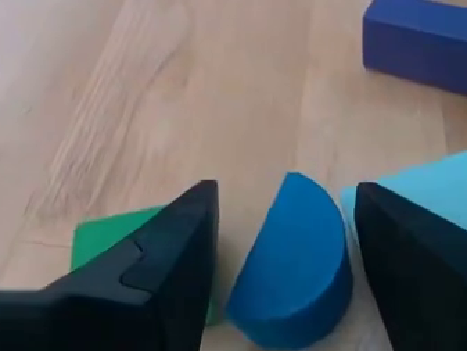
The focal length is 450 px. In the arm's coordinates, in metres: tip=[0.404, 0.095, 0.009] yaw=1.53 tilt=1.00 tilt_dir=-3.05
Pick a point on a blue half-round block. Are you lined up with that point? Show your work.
Blue half-round block: at (287, 264)
Going straight down, the gripper lands at: (290, 207)
Gap right in the picture ≈ -0.001 m
Gap up in the picture ≈ -0.015 m
Picture right, in the arm's axes = (cos(yaw), sin(yaw)) = (cos(1.53), sin(1.53)) = (0.041, 0.999)
Picture up, in the arm's axes = (-sin(yaw), cos(yaw)) = (-0.999, 0.041)
Move = gap right × picture right + gap up × picture up = -0.001 × (0.041, 0.999) + (-0.015) × (-0.999, 0.041) = (0.015, -0.002) m
Goal = tip + move = (0.404, 0.095) + (0.015, -0.002) = (0.419, 0.093) m
Length of the move = √(0.015² + (-0.002)²) = 0.015 m
Lined up (within 0.02 m)? 0.015 < 0.02, so yes
